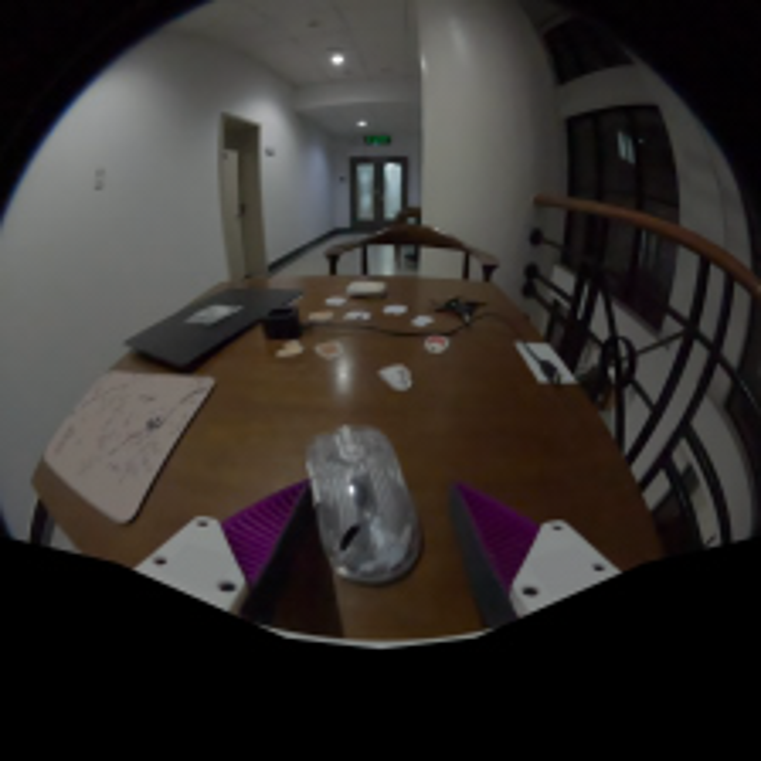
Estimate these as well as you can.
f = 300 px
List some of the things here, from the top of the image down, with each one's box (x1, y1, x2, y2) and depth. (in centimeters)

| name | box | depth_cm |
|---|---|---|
| wooden chair | [326, 224, 499, 282] | 120.8 |
| black laptop | [126, 289, 302, 370] | 42.4 |
| small black box | [262, 306, 302, 340] | 40.0 |
| white sticker | [425, 336, 448, 353] | 39.5 |
| white sticker | [275, 340, 302, 357] | 38.6 |
| white sticker | [316, 340, 343, 360] | 37.9 |
| white card | [516, 343, 578, 384] | 38.8 |
| black cable | [523, 343, 561, 384] | 33.2 |
| white card | [380, 364, 411, 391] | 32.9 |

